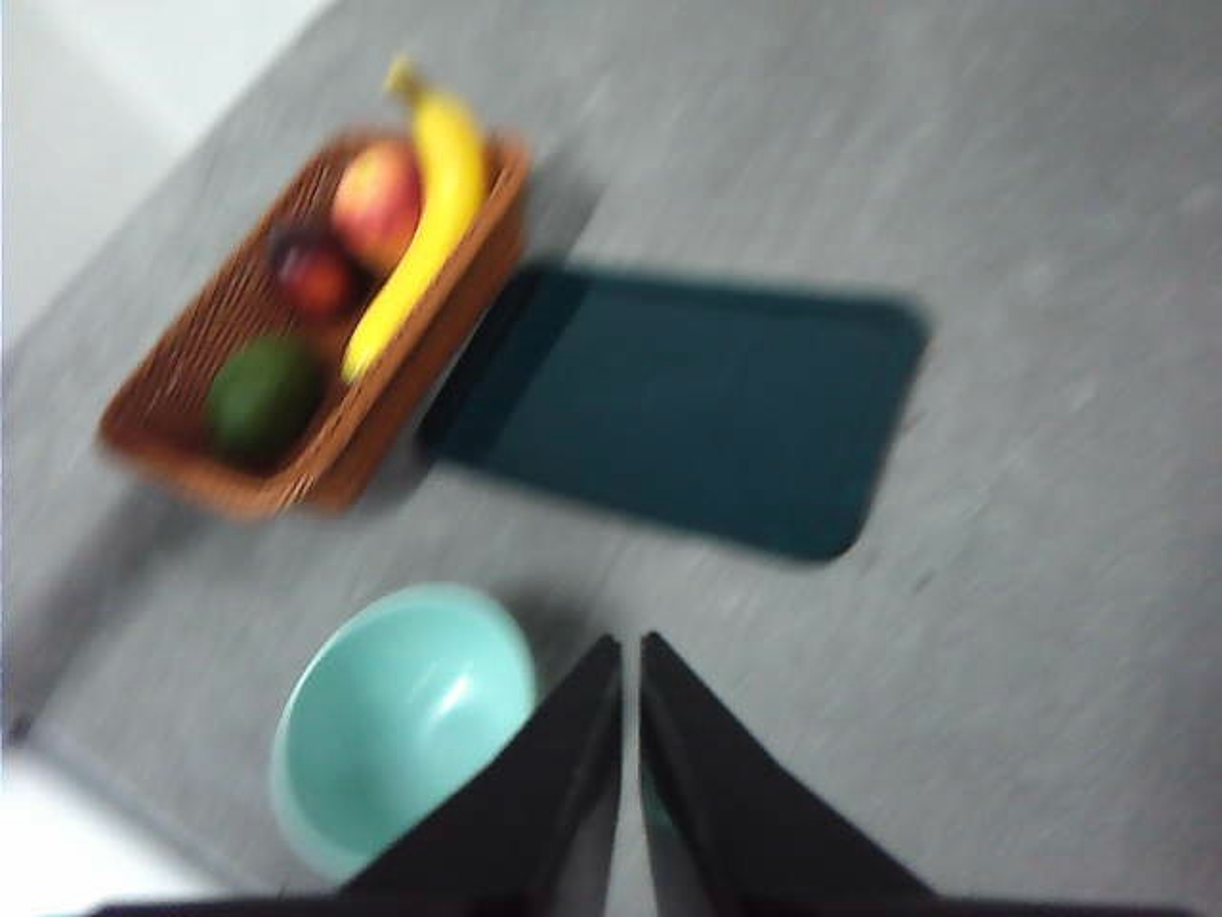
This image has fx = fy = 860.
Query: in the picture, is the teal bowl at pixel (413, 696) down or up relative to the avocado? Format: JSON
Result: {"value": "down"}
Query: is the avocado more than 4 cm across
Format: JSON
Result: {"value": true}
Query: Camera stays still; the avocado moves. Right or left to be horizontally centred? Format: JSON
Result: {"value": "right"}
